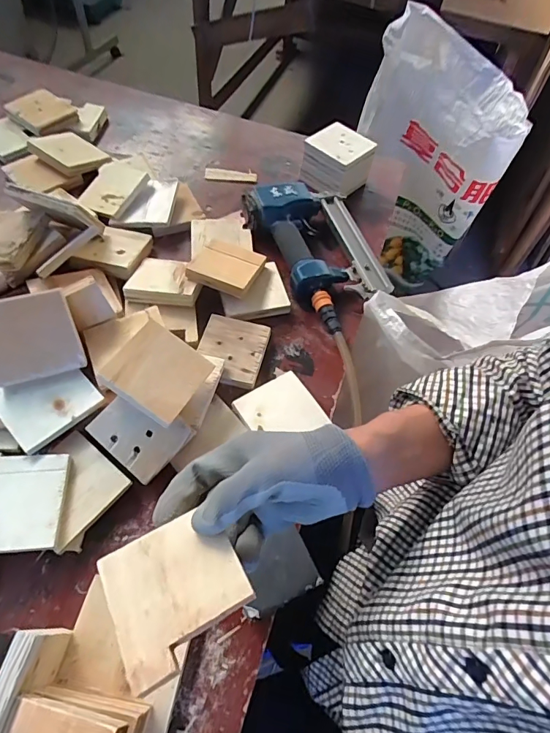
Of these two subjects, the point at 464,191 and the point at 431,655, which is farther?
the point at 464,191

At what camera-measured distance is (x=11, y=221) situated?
559mm

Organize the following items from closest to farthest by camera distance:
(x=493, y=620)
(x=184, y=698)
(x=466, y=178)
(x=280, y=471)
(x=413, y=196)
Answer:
1. (x=493, y=620)
2. (x=280, y=471)
3. (x=184, y=698)
4. (x=466, y=178)
5. (x=413, y=196)

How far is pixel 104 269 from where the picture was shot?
0.58 meters

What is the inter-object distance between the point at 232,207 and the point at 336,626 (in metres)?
0.60

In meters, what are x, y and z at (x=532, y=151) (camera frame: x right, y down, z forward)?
(0.748, -0.625, 1.233)

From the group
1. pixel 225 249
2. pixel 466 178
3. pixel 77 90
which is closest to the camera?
pixel 225 249

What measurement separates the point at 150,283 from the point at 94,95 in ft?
1.63

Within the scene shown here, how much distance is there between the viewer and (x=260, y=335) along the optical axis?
57.0cm

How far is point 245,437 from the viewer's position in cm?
34.1

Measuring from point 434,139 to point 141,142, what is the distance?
65.7 cm

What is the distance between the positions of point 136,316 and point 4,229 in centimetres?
20.3

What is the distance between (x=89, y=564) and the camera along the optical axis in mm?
434

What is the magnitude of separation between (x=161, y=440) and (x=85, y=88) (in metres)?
0.74

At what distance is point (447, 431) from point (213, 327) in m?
0.33

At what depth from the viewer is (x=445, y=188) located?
1037 millimetres

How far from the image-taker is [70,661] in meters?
0.38

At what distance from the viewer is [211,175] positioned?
29.12 inches

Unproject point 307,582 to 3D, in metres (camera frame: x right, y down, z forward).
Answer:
(0.031, 0.204, 0.408)

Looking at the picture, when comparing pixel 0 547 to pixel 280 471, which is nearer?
pixel 280 471

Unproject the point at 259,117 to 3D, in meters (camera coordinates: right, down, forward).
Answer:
(-0.078, -1.271, 2.206)

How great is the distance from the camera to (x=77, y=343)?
47.7cm
